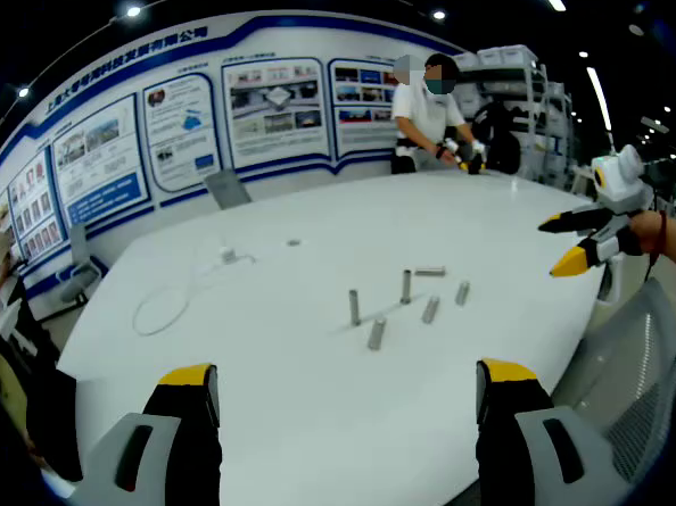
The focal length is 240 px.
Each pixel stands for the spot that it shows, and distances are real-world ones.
- pixel x=222, y=312 ↔ pixel x=371, y=131 distance: 2.52 m
- pixel x=505, y=279 ↔ pixel x=331, y=159 distance: 2.23 m
- pixel x=249, y=223 ↔ pixel x=387, y=177 distance: 0.83 m
- distance camera to pixel x=371, y=131: 2.38 m
- pixel x=505, y=279 distance to camera: 0.38 m
